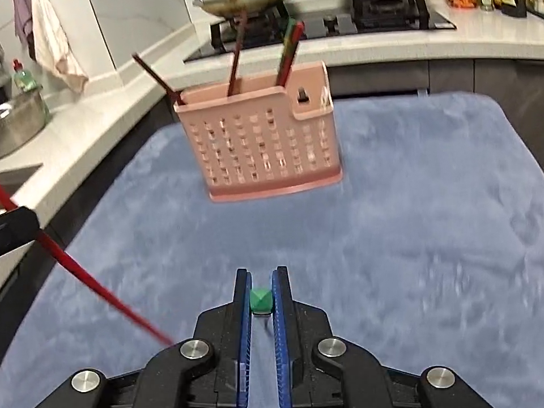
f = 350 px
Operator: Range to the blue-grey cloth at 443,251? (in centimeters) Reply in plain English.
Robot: The camera is separated from the blue-grey cloth at 443,251 by 33 cm.
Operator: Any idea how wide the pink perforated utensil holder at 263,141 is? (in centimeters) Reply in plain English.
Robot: The pink perforated utensil holder at 263,141 measures 18 cm across.
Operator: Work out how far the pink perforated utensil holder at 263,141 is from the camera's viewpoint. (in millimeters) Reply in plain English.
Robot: Relative to the camera, the pink perforated utensil holder at 263,141 sits at a depth of 420 mm.
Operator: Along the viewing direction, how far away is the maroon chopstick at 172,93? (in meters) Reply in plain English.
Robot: Measured from the camera, the maroon chopstick at 172,93 is 0.41 m away.
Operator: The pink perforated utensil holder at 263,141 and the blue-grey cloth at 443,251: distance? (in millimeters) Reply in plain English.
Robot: The distance of the pink perforated utensil holder at 263,141 from the blue-grey cloth at 443,251 is about 241 mm.
